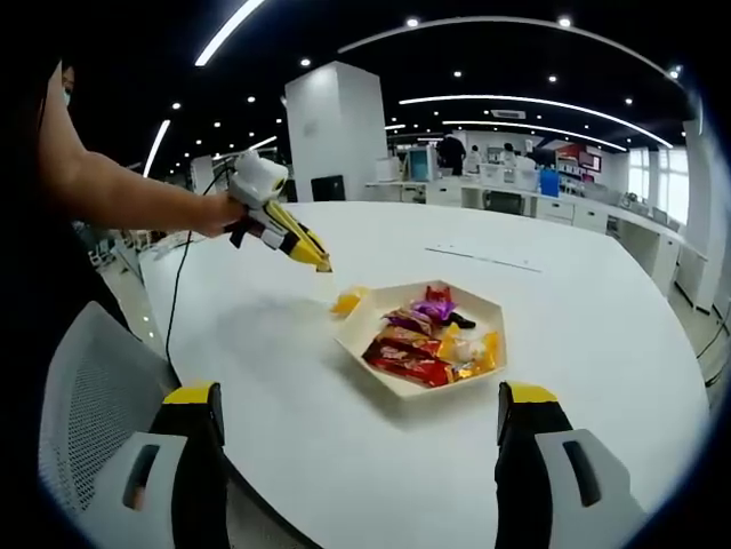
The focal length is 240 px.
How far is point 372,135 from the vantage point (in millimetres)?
2901

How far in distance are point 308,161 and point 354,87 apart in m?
1.23

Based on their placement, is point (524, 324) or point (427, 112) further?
point (427, 112)

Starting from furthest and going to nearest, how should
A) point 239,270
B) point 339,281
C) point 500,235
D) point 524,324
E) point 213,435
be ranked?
point 500,235 → point 239,270 → point 339,281 → point 524,324 → point 213,435

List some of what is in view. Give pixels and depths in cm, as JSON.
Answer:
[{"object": "filled tray", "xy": [377, 324], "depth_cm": 33.5}, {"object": "snack", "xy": [347, 301], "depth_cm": 36.1}]

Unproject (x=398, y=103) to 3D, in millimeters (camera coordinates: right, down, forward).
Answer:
(795, -3800, 4150)

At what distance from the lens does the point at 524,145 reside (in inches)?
173.62

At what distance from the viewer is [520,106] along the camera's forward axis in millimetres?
3488

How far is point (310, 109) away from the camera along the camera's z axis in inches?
100.89

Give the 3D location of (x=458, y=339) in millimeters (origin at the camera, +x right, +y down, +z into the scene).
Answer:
(113, 69, 257)

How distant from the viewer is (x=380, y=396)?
0.23 meters

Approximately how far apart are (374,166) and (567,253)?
115.88 inches

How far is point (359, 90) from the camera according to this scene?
250.8 cm

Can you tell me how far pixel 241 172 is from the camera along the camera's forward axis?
0.29 m

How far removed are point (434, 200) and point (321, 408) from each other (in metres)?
2.43

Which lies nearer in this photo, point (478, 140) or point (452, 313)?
point (452, 313)

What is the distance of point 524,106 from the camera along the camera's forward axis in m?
3.41

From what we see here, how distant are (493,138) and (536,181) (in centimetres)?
431.7
